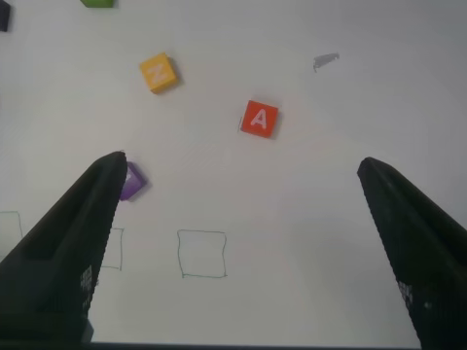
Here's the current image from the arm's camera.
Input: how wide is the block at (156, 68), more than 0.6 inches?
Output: Yes
